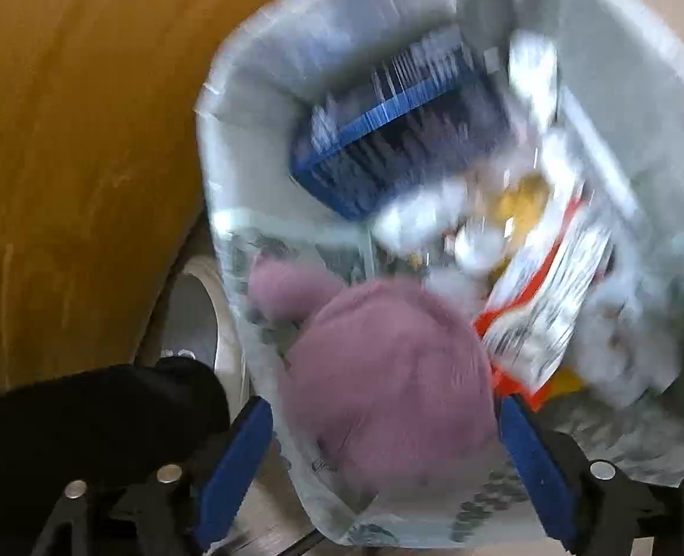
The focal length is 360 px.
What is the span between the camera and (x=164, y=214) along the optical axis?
0.330m

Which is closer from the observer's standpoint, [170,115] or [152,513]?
[152,513]

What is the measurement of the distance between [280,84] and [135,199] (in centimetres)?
20.4

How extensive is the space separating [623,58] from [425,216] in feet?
0.404

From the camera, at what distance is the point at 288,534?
308 mm

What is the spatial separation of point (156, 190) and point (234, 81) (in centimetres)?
19.6

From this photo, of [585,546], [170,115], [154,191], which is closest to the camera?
[585,546]

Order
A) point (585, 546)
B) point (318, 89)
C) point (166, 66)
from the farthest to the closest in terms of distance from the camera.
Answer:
point (166, 66) > point (318, 89) > point (585, 546)

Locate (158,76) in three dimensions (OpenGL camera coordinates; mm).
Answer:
(-142, 151, -215)

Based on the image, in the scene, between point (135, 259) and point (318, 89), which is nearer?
point (318, 89)

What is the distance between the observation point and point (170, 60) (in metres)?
0.212

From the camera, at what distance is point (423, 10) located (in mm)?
129

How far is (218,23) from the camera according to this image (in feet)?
0.698

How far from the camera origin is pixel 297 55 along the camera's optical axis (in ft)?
0.475

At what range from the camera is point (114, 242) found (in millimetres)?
302

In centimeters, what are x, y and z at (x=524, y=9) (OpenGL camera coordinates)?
(7.4, 12.1, -11.0)

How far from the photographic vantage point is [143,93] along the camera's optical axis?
0.710ft

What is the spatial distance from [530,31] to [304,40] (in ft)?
0.340

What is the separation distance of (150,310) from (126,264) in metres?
0.094

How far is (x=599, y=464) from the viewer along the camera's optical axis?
6.2cm

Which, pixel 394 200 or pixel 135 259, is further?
pixel 135 259

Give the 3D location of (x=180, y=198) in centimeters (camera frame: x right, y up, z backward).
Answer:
(-16.3, 8.0, -33.1)

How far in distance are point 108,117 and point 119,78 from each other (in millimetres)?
32
